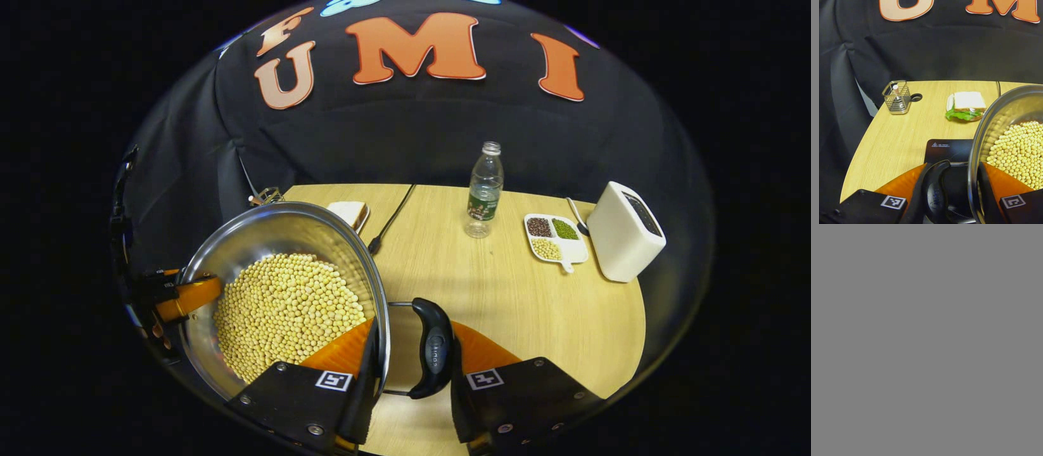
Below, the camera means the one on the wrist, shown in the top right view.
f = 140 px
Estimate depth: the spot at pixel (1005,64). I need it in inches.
19.0 in
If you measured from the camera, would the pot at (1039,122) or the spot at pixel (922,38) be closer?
The pot at (1039,122)
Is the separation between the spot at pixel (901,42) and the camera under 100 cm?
Yes
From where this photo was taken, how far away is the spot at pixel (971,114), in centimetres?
37.2 cm
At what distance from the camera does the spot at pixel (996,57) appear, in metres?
0.470 m
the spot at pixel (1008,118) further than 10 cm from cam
Yes
